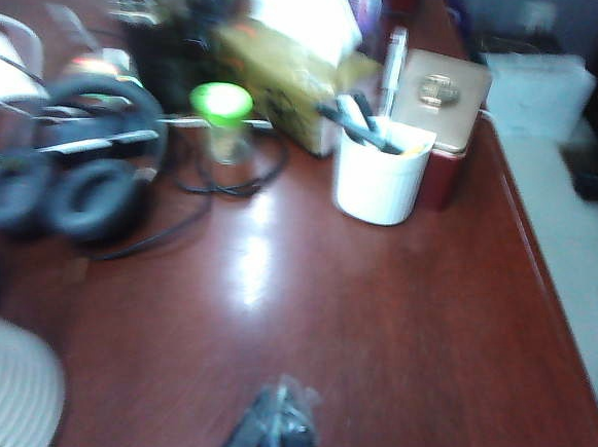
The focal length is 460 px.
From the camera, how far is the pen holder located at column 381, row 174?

16.9 inches

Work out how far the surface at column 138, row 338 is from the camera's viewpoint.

16.5 inches

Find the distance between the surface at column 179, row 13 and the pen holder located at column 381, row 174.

11.4 inches

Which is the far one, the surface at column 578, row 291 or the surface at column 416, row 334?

the surface at column 578, row 291

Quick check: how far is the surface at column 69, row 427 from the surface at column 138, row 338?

3.3 inches

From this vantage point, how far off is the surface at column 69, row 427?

14.7 inches

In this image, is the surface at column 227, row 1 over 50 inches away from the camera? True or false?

false

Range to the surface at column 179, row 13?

20.3 inches

